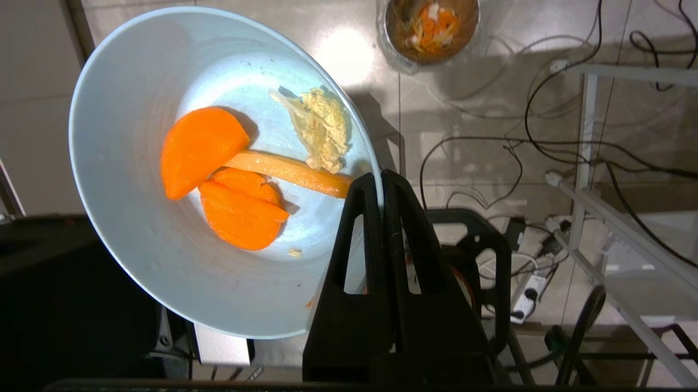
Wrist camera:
The point at (431, 27) or point (474, 162): which one is nearer the camera? The point at (431, 27), it seems.
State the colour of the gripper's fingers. The gripper's fingers are black.
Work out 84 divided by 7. It's 12.
Could you estimate how far point (565, 274) is from the camera? About 50.5 inches from the camera.
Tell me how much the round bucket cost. Can't tell from the photo.
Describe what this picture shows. A black gripper is at the rim of a pale round bucket holding a few pieces of food, above a tiled floor with cables, a metal frame and a smaller container of scraps.
What depth does the camera see point (551, 85) at? 40.3 inches, roughly.
